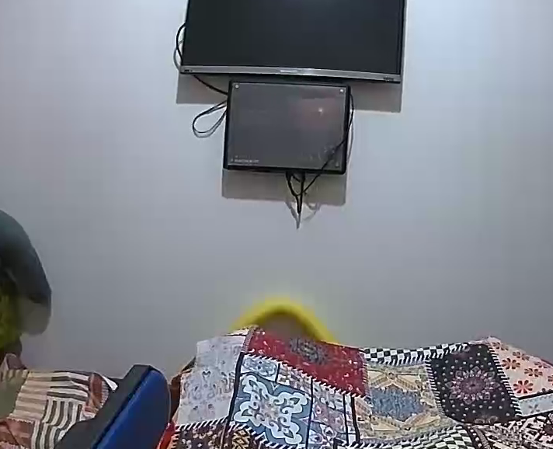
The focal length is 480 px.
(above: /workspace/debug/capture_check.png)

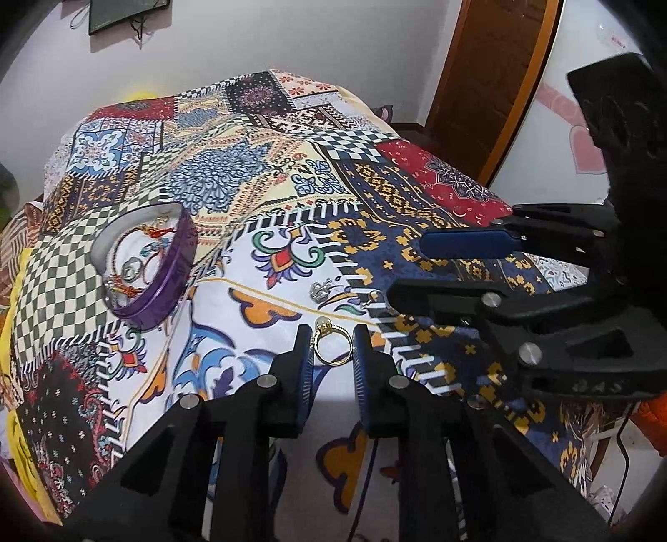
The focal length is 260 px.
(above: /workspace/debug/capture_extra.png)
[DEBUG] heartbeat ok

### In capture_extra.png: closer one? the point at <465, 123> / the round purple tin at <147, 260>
The round purple tin at <147, 260>

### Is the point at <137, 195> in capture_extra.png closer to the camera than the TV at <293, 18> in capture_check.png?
Yes

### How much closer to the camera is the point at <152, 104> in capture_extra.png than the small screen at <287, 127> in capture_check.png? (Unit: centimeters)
106 centimetres

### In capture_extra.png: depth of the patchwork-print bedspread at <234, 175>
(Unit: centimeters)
23 centimetres

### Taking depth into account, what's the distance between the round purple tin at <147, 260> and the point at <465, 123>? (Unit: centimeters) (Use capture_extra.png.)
203 centimetres

